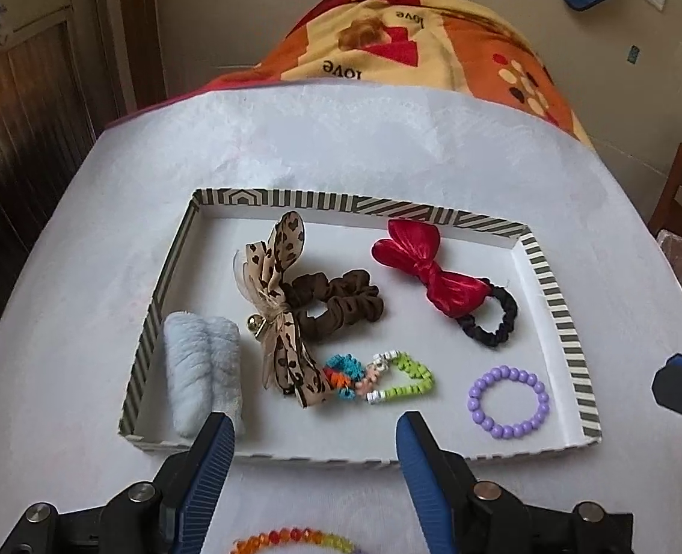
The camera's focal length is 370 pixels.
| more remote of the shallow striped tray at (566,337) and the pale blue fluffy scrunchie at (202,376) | shallow striped tray |
